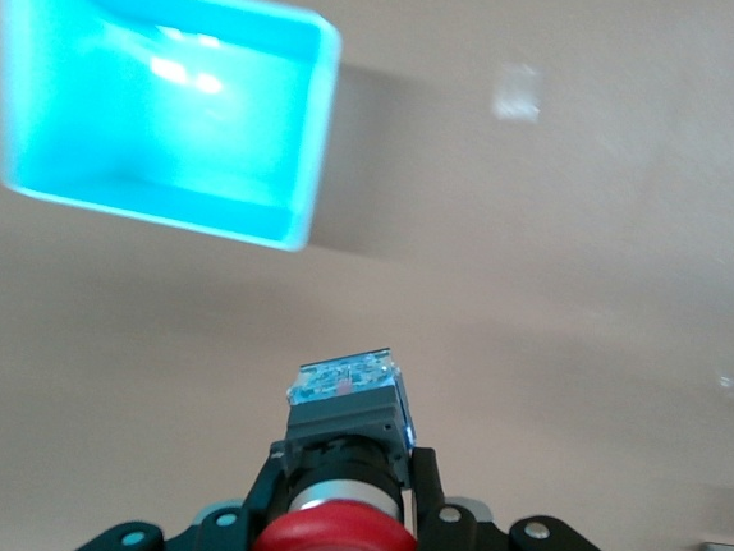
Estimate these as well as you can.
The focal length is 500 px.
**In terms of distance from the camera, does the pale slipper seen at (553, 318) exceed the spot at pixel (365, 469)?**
I can't find the pale slipper in this picture.

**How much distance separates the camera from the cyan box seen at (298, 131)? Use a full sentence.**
The distance from the camera to the cyan box seen at (298, 131) is 12.0 inches.

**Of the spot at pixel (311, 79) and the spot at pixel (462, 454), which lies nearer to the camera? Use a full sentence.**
Depth-wise, of the spot at pixel (311, 79) and the spot at pixel (462, 454), the nearer is the spot at pixel (311, 79).

